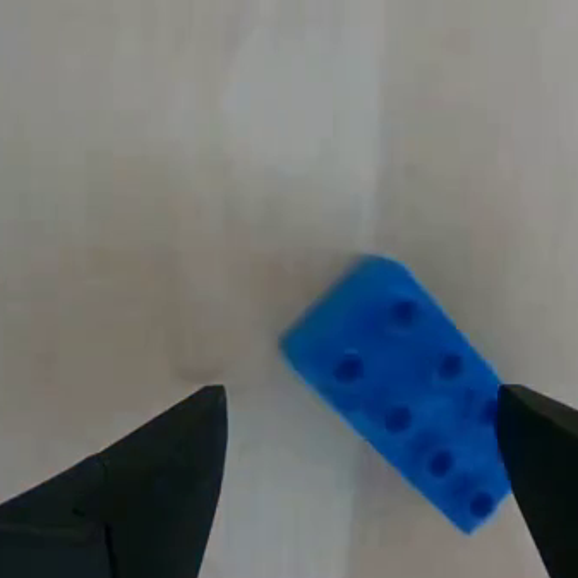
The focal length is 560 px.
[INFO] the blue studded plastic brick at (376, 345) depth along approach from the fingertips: 1.2cm
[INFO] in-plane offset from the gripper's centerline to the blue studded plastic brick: 0.4cm to the right; 0.7cm up
